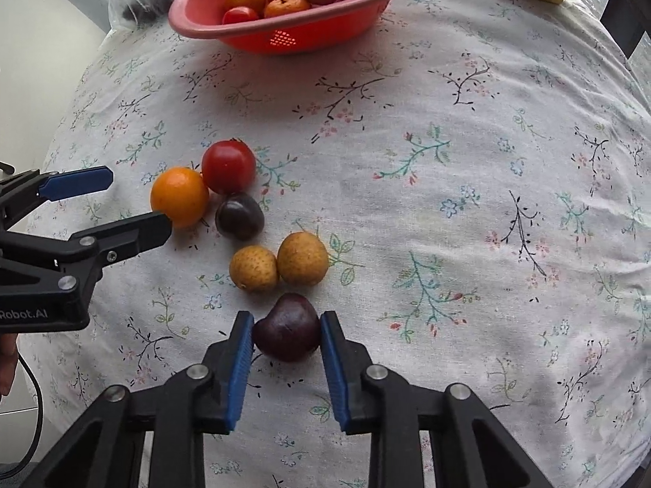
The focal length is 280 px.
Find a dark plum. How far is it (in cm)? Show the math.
Position in the image: (239, 216)
Edges: (216, 227), (261, 210)
Size in pixels = √((261 − 216)² + (227 − 210)²) = 48 px
Real size ≈ 2.5 cm
Distance from the camera = focal length × real size ÷ size in pixels = 280 × 2.5 ÷ 48 = 14.6 cm
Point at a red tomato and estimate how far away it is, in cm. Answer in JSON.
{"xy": [228, 166], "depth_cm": 14.4}
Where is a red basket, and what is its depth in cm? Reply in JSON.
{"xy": [331, 34], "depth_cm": 13.9}
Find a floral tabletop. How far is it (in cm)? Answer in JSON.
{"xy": [445, 214], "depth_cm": 12.8}
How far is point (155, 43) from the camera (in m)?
0.23
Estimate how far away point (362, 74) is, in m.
0.16
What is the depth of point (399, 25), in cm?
15.5
